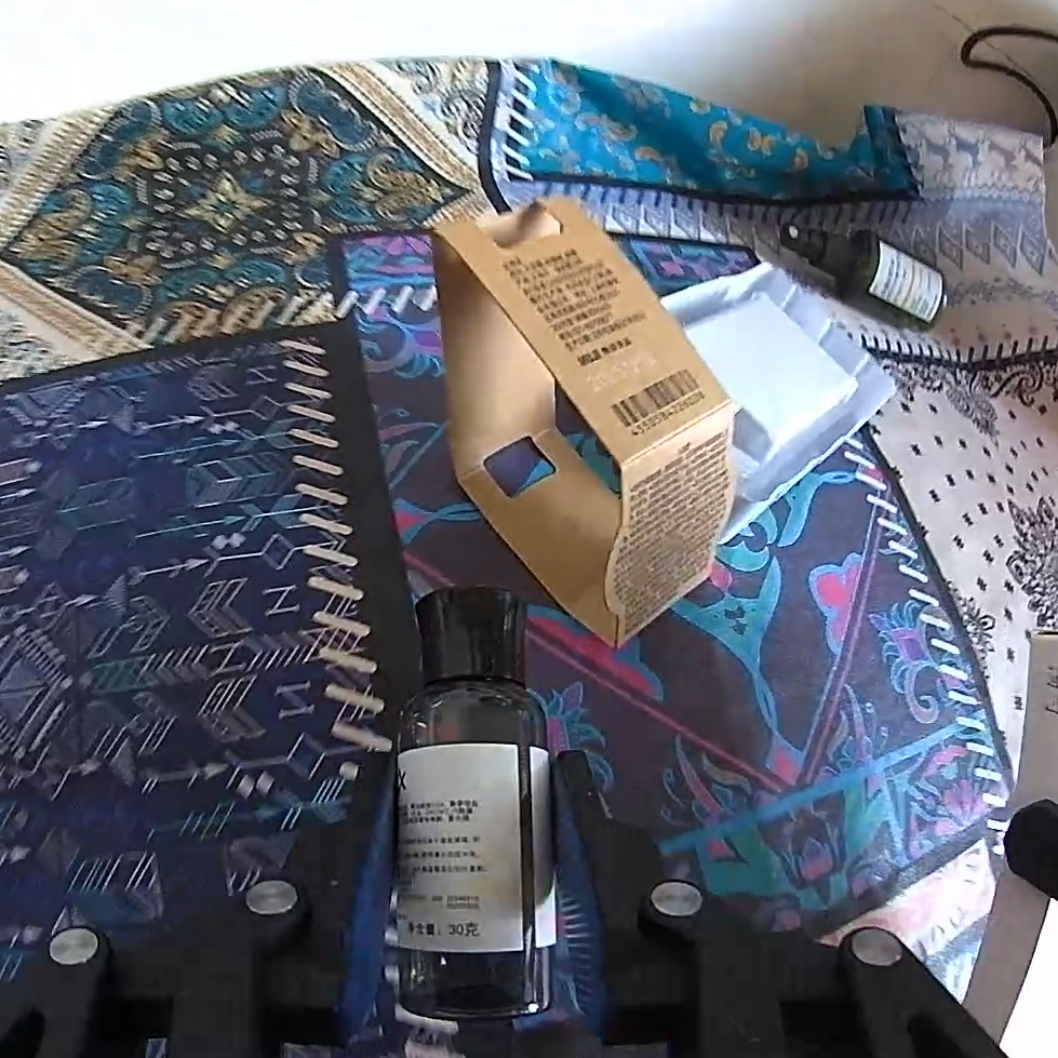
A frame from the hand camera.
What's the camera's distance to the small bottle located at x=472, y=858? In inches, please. 3.9
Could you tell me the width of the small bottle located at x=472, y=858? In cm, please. 2.5
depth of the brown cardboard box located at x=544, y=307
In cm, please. 12.8
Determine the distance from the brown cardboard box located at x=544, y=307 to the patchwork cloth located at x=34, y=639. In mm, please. 151
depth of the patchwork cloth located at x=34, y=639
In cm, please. 14.9
